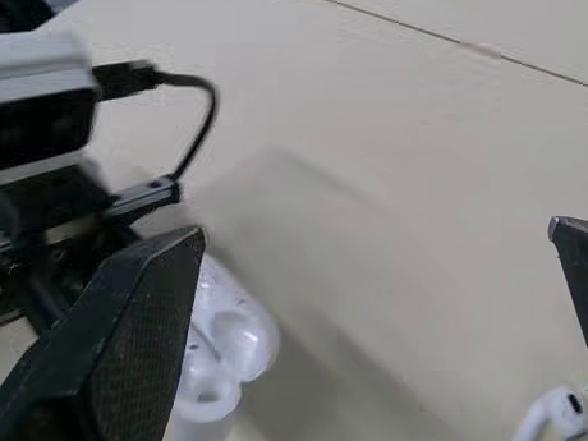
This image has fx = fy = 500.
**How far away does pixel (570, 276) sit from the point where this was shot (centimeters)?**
Close to 9 centimeters.

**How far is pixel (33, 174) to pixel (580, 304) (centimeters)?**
That's roughly 20 centimeters.

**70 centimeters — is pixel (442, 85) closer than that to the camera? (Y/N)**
Y.

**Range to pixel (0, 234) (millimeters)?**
Approximately 204 millimeters.

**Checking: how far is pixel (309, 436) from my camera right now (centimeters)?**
Roughly 22 centimeters from the viewpoint.

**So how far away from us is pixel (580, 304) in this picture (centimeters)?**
Somewhere near 9 centimeters.

